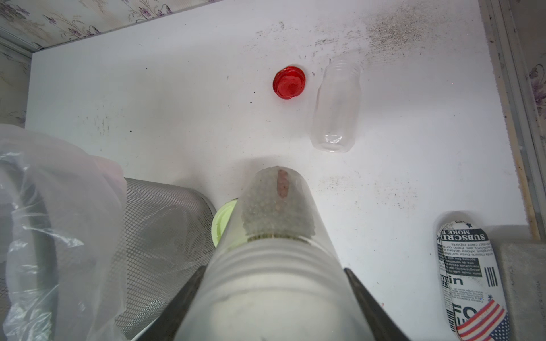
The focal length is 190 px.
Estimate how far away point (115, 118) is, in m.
0.476
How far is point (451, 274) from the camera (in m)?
0.278
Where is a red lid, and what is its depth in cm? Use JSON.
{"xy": [289, 81], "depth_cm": 39.2}
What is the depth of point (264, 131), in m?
0.393
